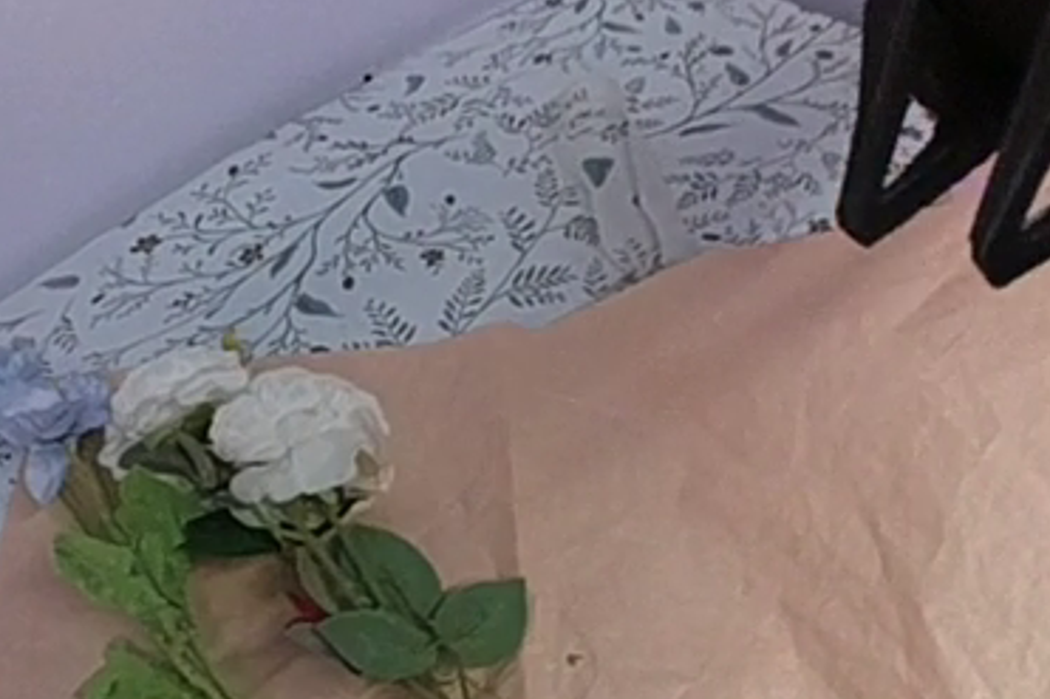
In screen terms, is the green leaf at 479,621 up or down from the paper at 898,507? down
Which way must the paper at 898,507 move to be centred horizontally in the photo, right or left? left
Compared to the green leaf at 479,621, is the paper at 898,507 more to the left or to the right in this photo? right
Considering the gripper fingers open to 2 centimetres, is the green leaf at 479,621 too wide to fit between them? Yes
